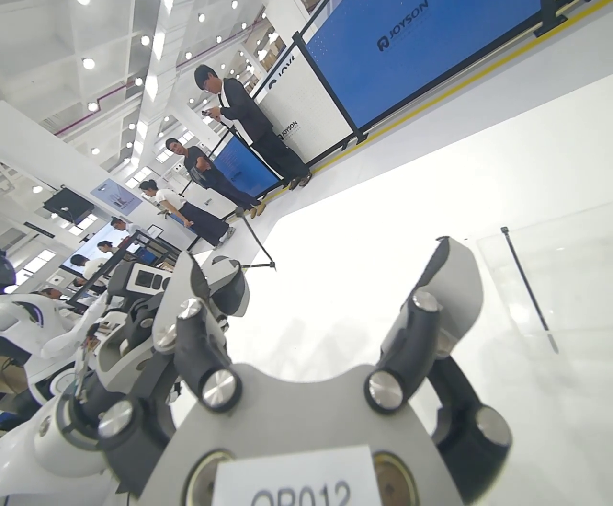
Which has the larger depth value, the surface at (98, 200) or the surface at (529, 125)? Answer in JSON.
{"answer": "surface at (98, 200)"}
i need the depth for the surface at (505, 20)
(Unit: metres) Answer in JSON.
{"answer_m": 1.45}
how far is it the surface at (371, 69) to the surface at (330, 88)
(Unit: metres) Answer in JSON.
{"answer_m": 0.41}
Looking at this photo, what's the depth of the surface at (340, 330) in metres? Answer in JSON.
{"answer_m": 0.30}
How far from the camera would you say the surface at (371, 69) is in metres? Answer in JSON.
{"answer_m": 1.90}
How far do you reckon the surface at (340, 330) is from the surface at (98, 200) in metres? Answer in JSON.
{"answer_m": 5.36}
